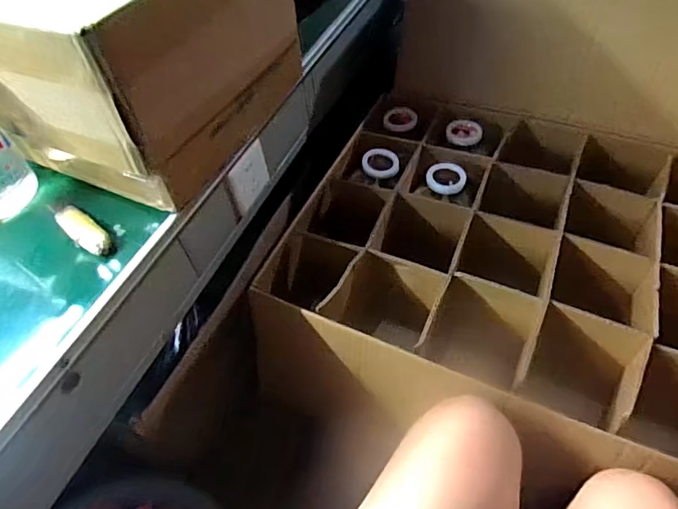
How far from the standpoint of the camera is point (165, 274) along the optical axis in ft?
1.79

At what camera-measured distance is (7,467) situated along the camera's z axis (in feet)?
1.36

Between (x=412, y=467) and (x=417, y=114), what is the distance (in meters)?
0.53

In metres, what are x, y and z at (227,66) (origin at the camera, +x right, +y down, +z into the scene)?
(-0.113, -0.190, 0.469)

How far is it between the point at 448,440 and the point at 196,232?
354 mm

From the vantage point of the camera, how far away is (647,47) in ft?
2.23

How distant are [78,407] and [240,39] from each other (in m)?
0.39

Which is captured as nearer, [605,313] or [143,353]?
[143,353]

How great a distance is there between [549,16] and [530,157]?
0.697 ft

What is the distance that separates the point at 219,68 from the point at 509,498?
48.1 centimetres

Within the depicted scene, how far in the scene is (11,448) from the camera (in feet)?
1.34

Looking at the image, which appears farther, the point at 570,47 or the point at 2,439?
the point at 570,47

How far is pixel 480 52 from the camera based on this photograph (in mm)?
754

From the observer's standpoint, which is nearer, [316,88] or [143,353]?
[143,353]

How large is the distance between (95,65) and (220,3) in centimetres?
13.6

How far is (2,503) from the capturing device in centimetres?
42.3

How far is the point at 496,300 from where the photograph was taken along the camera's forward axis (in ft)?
1.94

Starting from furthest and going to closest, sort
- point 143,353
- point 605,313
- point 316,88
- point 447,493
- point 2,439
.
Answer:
point 316,88
point 605,313
point 143,353
point 447,493
point 2,439

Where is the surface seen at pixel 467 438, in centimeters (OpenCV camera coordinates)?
(11.3, 16.0, 44.9)

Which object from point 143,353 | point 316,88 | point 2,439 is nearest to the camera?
point 2,439

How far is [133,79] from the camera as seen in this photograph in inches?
15.15

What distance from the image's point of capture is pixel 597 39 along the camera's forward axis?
69.5 centimetres

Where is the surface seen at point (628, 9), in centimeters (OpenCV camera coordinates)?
(40.8, -34.7, 66.6)
